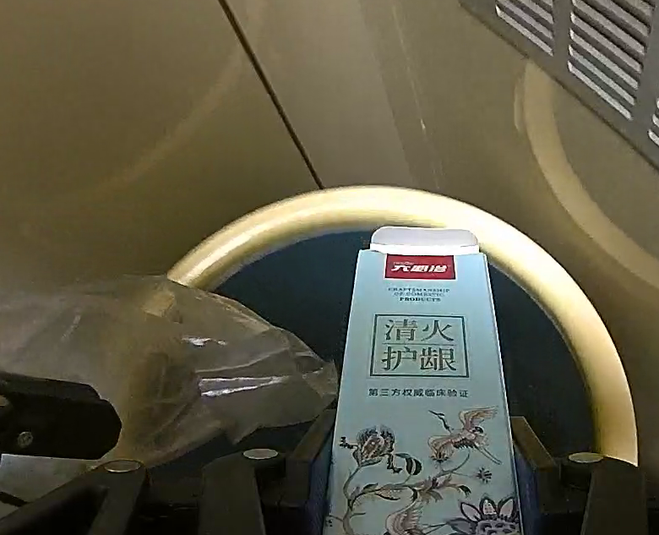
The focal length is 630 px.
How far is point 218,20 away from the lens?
312 mm

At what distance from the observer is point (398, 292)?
16.0cm

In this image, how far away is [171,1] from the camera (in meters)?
0.287

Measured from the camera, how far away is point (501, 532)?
0.100 m

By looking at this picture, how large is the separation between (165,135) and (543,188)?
21.0 cm

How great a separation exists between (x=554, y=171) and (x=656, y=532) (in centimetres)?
21.5

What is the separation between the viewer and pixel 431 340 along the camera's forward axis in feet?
0.470

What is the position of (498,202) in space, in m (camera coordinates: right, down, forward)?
(0.099, -0.039, 0.364)

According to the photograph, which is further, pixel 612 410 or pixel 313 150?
pixel 313 150

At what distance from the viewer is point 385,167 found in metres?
0.482

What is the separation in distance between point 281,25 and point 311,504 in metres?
0.295

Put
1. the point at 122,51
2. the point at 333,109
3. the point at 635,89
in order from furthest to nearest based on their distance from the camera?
1. the point at 333,109
2. the point at 122,51
3. the point at 635,89

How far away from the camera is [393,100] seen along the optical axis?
16.20 inches

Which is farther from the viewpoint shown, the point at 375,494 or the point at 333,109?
the point at 333,109

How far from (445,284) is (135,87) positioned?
22.5 cm

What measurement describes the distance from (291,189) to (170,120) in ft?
0.406

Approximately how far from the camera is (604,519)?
0.231 feet

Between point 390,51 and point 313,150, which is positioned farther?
point 313,150

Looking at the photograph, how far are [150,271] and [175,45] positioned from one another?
169mm

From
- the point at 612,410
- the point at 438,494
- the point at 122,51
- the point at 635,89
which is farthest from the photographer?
the point at 122,51

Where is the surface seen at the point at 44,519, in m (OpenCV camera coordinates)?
(-0.041, 0.034, 0.076)

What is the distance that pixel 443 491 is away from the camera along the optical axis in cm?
10.9

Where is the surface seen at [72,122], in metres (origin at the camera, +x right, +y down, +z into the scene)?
(-0.136, -0.074, 0.305)
